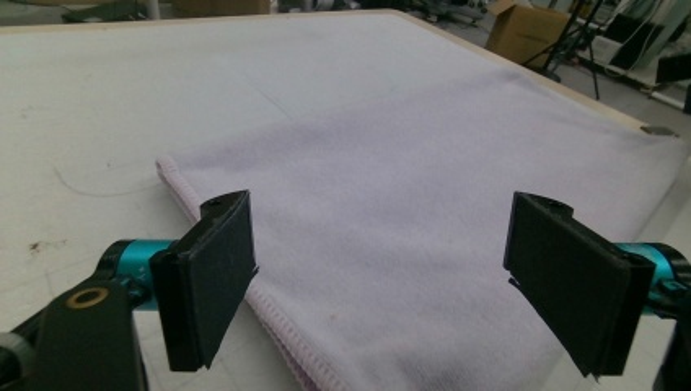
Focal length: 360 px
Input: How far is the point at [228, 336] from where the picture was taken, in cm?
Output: ~13.8 cm
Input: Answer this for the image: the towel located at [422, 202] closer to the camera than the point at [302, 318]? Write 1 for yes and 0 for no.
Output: 0
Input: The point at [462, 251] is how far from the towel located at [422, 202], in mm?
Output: ~41 mm
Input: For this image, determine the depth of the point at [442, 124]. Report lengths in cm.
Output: ~30.2 cm
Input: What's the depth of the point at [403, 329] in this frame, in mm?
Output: ~149 mm
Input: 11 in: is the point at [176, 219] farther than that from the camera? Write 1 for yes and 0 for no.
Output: 0
